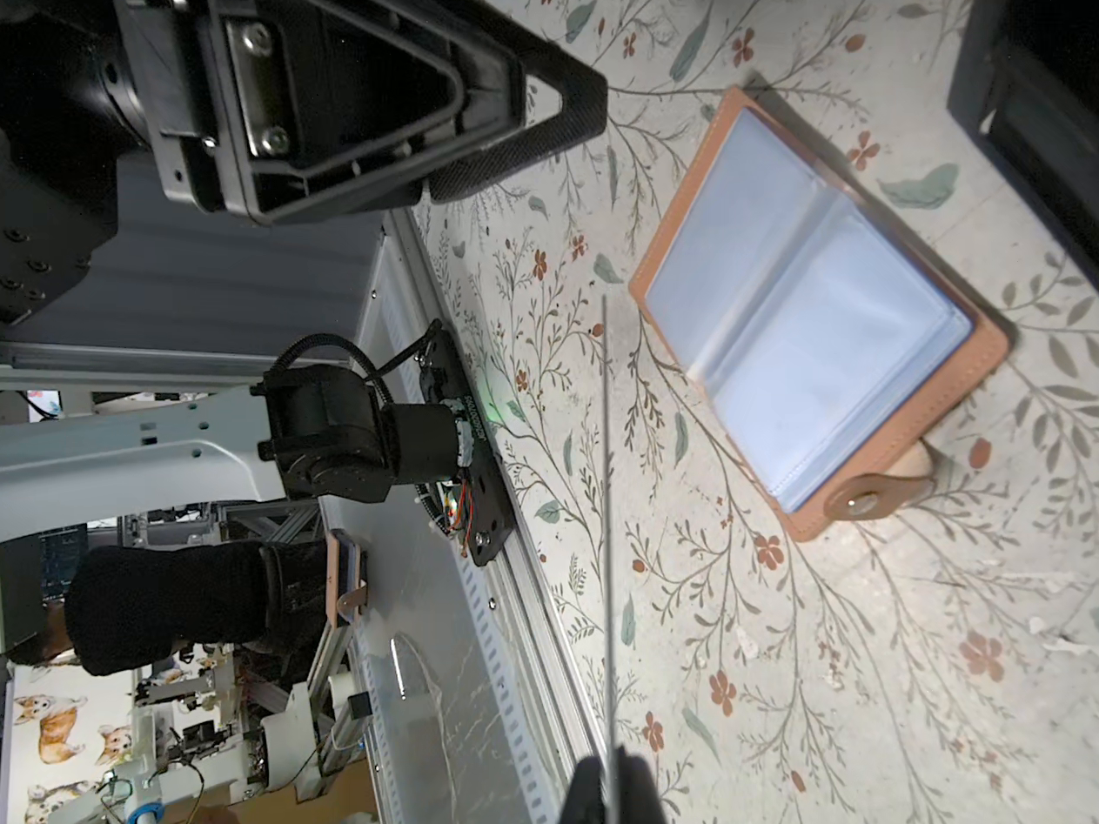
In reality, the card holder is 9.8 cm wide.
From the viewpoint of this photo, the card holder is 22.6 cm away.
